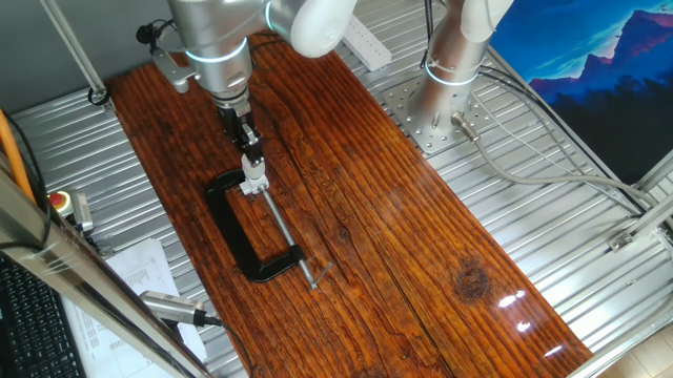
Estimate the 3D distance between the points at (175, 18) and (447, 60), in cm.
59.5
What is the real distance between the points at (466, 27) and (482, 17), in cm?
3.8
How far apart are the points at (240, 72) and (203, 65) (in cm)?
6.0
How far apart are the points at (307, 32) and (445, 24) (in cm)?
44.1
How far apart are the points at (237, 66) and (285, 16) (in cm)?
13.7
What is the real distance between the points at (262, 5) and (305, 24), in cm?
8.1
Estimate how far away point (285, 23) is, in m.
0.69
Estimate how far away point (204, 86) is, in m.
0.81
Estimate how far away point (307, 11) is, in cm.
66.6
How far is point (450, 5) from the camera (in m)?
0.96
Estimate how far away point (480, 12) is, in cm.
91.7
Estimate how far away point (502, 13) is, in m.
0.96
